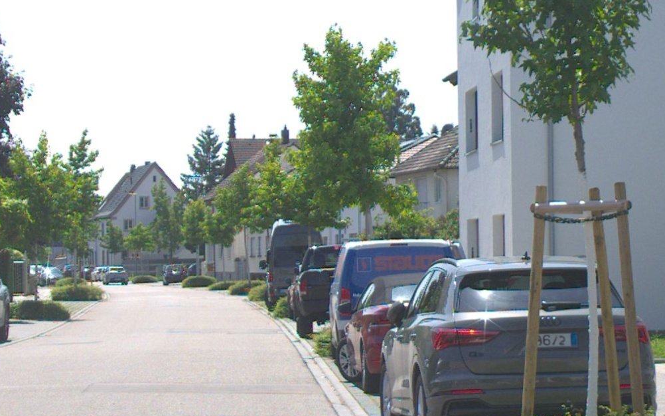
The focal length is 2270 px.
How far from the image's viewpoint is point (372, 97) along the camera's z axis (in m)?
38.8

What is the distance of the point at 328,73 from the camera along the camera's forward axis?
39.0 m

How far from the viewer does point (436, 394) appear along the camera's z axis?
18.0 meters

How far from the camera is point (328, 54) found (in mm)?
39166

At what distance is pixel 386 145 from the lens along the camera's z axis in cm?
3821

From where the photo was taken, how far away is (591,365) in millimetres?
16936

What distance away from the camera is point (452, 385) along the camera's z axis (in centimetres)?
1694

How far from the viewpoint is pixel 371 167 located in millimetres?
39082

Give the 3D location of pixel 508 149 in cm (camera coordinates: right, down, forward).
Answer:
(367, -122, 4779)

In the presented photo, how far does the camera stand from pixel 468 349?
1704 centimetres
